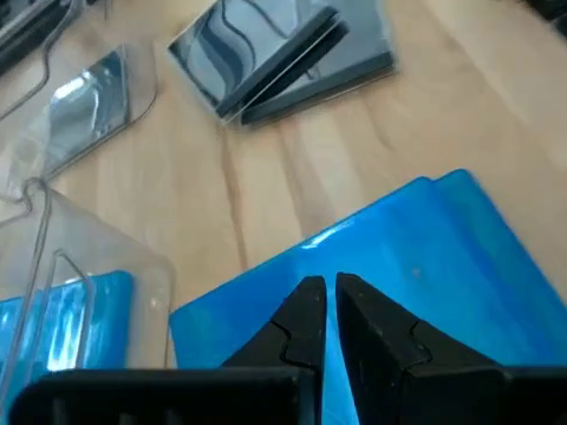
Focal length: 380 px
Am I right that the surface at (x=243, y=354) is closer to the camera than the surface at (x=141, y=337), or not?
1) No
2) Yes
2
Which is farther away in this picture, the surface at (x=527, y=163) or the surface at (x=278, y=250)?
1) the surface at (x=527, y=163)
2) the surface at (x=278, y=250)
2
Looking at this photo, is the surface at (x=533, y=146) or the surface at (x=154, y=41) farther from where the picture was taken?
1) the surface at (x=533, y=146)
2) the surface at (x=154, y=41)
2
What's the depth of the surface at (x=286, y=242) in this frame?
1) 4.9 centimetres
2) 23.6 centimetres
3) 10.8 centimetres
2
For the log: distance between the surface at (x=527, y=163) and the surface at (x=286, y=242)?
1) 28.2 centimetres
2) 13.7 centimetres
2
